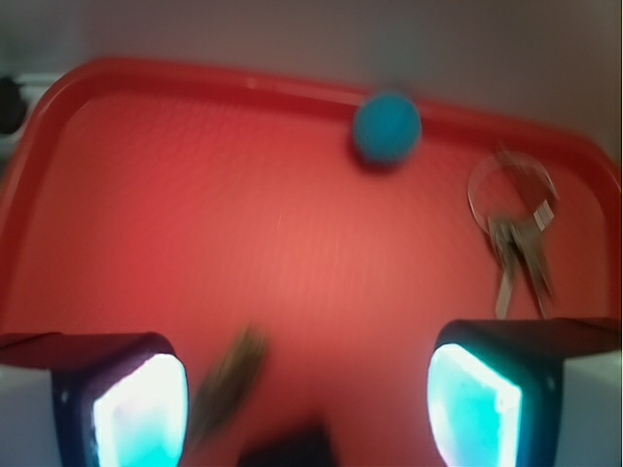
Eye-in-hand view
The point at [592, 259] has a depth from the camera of 21.0cm.
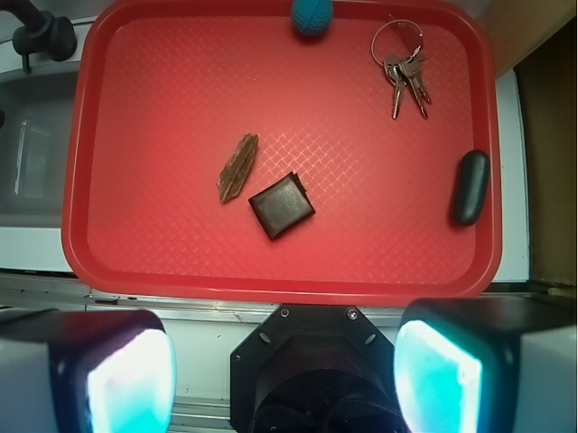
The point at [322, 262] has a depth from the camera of 29.1cm.
